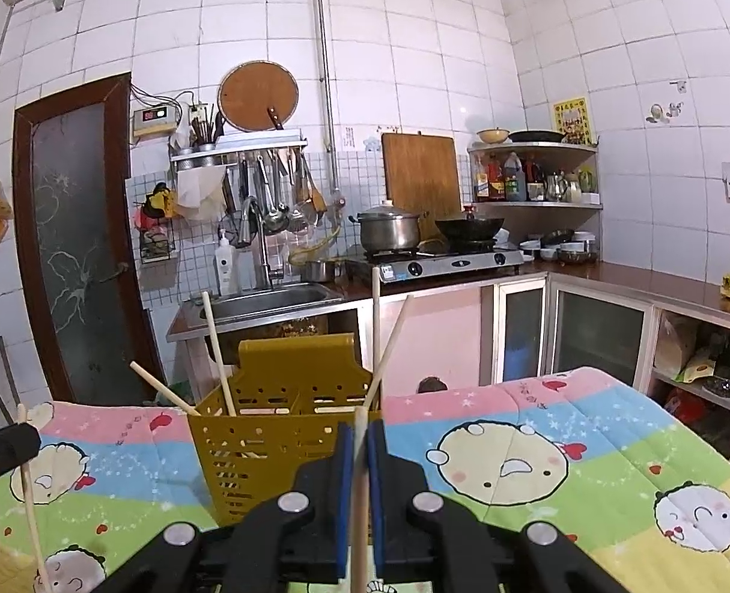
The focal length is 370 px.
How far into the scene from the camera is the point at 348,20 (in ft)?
5.185

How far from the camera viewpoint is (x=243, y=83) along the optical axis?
144.2 cm

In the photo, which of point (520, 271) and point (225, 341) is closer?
point (225, 341)

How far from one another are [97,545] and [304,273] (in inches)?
56.97

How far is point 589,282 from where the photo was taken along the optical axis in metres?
1.317

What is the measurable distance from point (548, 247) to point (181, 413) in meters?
1.961

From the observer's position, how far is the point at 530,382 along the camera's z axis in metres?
0.508

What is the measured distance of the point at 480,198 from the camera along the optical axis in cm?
196.8

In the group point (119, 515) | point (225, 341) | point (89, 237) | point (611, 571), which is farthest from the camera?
point (89, 237)

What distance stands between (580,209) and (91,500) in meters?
2.315

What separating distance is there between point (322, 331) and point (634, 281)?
1282 mm

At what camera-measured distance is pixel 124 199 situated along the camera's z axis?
1.355 metres

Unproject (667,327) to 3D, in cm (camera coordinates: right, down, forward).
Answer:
(112.1, 7.8, 102.8)

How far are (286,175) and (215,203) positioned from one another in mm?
348

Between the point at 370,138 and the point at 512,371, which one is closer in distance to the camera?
the point at 512,371

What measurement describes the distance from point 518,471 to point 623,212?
1.883 meters

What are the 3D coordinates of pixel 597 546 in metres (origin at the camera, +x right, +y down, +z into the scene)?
(0.192, 0.195, 0.204)

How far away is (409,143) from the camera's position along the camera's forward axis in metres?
1.806

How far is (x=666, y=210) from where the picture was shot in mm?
1350

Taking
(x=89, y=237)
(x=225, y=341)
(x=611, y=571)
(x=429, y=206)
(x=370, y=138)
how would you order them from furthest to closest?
1. (x=429, y=206)
2. (x=370, y=138)
3. (x=89, y=237)
4. (x=225, y=341)
5. (x=611, y=571)

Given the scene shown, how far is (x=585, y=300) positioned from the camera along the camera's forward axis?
1.355 m

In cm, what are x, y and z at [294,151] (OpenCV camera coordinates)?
(-31.5, -66.1, 157.1)

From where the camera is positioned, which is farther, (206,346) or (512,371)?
(512,371)
